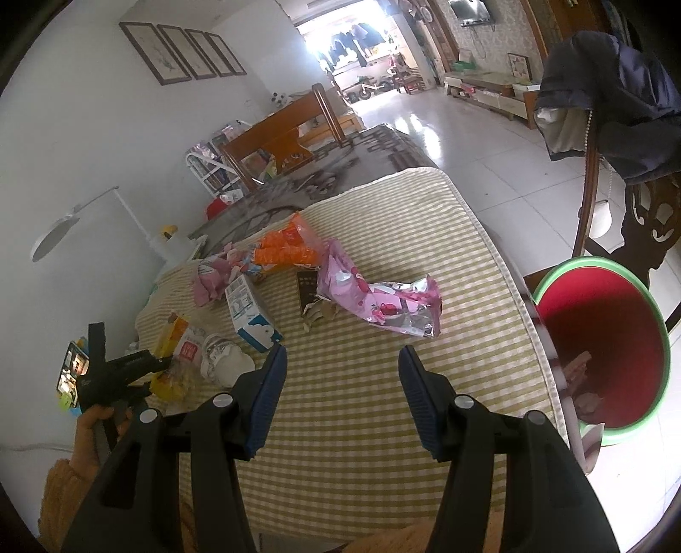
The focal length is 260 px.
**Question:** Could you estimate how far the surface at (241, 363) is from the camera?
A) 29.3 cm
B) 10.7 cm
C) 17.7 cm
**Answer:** A

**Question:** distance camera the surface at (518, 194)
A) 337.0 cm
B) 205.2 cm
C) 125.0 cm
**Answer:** C

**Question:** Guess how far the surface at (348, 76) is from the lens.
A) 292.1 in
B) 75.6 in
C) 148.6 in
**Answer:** C

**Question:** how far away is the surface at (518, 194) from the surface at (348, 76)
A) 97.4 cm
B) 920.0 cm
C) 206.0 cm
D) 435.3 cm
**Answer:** D

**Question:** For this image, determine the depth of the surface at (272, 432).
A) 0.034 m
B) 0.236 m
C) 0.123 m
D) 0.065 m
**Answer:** B

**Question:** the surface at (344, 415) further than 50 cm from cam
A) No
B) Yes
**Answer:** A

